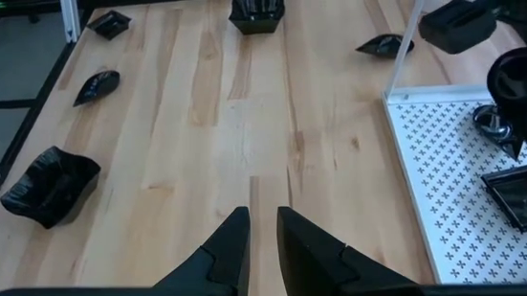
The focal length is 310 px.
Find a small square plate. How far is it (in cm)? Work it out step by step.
Position in the image: (516, 186)
Opposite edges: (513, 169), (526, 231)
Apparent size = sqrt((526 - 513)**2 + (231 - 169)**2) = 63 px
True size ~ 6.4 cm
Distance from the camera = focal length * true size / apparent size = 310 * 6.4 / 63 = 31.5 cm
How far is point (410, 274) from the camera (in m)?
0.284
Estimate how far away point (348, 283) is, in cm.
5.8
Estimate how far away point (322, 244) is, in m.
0.076
